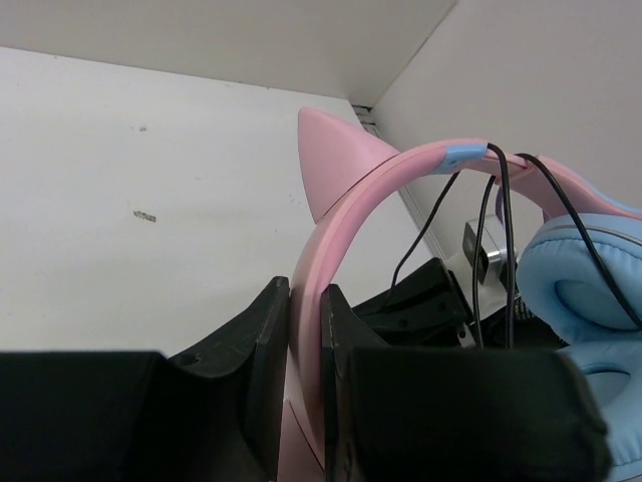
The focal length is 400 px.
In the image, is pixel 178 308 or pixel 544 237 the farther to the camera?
pixel 178 308

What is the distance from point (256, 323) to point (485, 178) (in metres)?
0.827

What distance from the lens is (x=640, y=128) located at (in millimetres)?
614

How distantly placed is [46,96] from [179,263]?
1.047ft

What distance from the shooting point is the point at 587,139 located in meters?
0.672

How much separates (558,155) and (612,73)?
0.474 feet

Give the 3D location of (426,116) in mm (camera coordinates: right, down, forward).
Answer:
(251, -303, 932)

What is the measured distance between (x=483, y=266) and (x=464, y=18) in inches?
29.66

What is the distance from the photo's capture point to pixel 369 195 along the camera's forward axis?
0.483 feet

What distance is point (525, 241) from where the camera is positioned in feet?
2.524

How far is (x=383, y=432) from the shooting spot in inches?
1.20

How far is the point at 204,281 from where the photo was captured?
21.73 inches

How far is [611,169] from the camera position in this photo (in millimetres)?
649

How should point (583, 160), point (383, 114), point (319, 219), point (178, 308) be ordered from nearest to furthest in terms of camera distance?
point (319, 219) < point (178, 308) < point (583, 160) < point (383, 114)

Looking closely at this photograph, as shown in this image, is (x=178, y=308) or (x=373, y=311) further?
(x=178, y=308)

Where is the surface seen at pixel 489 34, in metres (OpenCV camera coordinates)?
(0.341, -0.426, 0.791)

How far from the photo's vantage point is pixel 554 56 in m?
0.701

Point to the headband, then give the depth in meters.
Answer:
[351, 211], 0.144 meters
